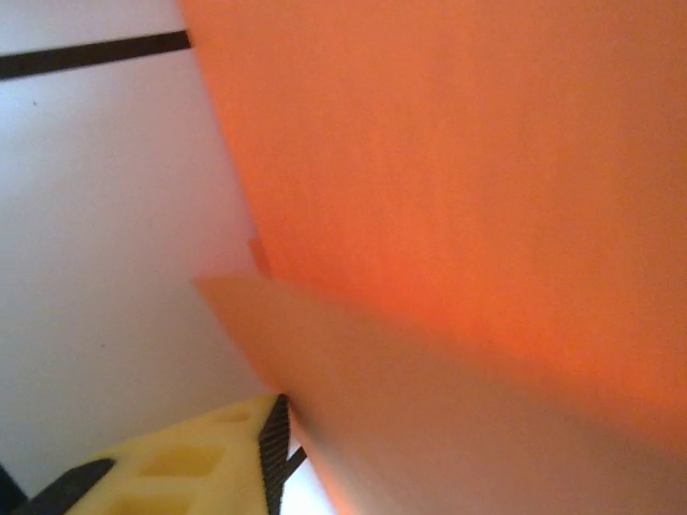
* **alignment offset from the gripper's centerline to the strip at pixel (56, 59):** left: 5 cm, up: 7 cm
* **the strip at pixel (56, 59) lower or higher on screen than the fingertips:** higher
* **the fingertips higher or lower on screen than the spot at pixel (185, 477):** higher
